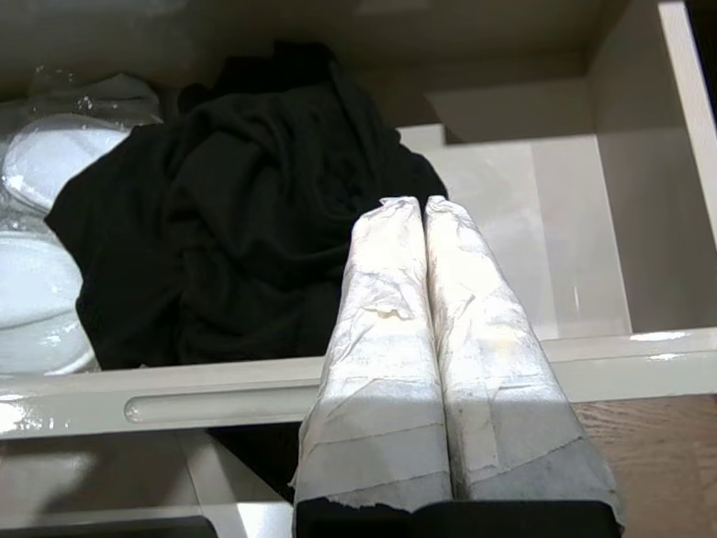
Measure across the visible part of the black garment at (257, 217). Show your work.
Real size ≈ 25.1 cm
Edge pixels: (94, 348), (381, 119)
Size in the image = √((381 − 94)² + (348 − 119)²) = 367 px
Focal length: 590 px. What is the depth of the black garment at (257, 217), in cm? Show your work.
Distance from the camera = focal length × real size ÷ size in the image = 590 × 25.1 ÷ 367 = 40.4 cm
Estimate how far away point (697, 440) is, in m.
0.792
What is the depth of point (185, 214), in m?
0.380
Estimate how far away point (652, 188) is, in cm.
39.9
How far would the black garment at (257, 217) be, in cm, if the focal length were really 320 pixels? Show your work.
Distance from the camera = focal length × real size ÷ size in the image = 320 × 25.1 ÷ 367 = 21.9 cm
